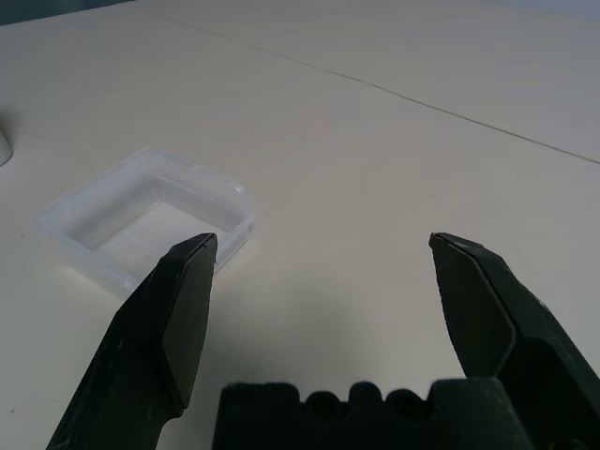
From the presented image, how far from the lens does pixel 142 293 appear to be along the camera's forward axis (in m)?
0.089

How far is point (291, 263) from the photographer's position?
26.0 centimetres

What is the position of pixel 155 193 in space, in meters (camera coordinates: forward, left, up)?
(0.308, 0.116, 0.026)

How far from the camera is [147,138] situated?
380mm

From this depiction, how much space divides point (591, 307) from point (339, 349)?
0.162 metres

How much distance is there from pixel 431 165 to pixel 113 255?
0.283 metres

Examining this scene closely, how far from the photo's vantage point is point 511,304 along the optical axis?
83 mm

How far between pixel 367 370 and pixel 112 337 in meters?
0.159

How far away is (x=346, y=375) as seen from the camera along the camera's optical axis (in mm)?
201

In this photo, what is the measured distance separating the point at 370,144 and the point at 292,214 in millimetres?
132

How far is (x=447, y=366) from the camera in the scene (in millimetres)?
204

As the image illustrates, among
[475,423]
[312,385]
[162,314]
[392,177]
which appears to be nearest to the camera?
[475,423]

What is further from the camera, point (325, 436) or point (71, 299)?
point (71, 299)

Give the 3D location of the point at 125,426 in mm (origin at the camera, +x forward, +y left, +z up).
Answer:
(70, 32, -38)

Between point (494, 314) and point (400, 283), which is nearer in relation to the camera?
point (494, 314)

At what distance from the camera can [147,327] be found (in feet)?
0.261

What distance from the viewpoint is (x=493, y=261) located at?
9.8 cm

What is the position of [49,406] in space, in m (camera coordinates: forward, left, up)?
(0.186, 0.124, -0.092)

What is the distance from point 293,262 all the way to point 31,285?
0.174m

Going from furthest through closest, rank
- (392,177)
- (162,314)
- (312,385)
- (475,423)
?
(392,177)
(312,385)
(162,314)
(475,423)

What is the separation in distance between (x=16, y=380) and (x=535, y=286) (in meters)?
0.314

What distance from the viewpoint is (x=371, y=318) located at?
227 mm

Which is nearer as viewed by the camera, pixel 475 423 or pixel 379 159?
pixel 475 423
